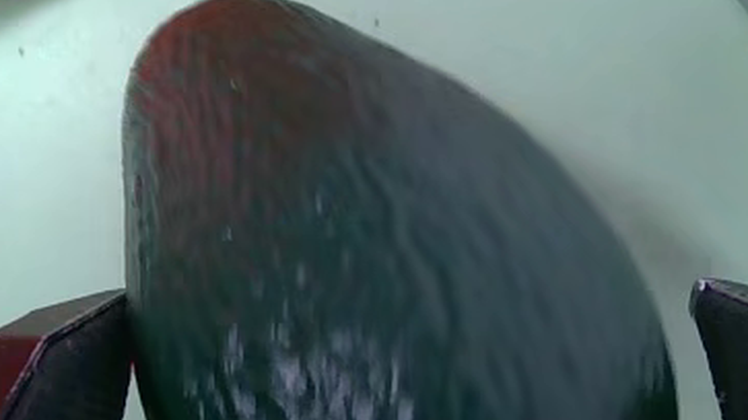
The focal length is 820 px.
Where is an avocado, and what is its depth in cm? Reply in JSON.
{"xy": [400, 355], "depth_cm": 7.0}
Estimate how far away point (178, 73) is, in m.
0.098
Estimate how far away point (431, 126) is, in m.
0.086
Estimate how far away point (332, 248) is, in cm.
7.5
